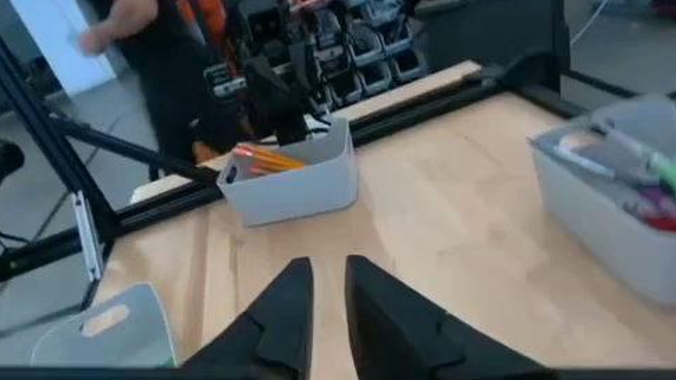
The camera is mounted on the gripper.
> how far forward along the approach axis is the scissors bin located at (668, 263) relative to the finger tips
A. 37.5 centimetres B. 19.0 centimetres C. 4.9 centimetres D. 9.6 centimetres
B. 19.0 centimetres
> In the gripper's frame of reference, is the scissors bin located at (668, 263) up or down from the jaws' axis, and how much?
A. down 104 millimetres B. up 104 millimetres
A. down 104 millimetres
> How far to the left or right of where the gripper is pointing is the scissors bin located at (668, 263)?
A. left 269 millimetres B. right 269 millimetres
B. right 269 millimetres
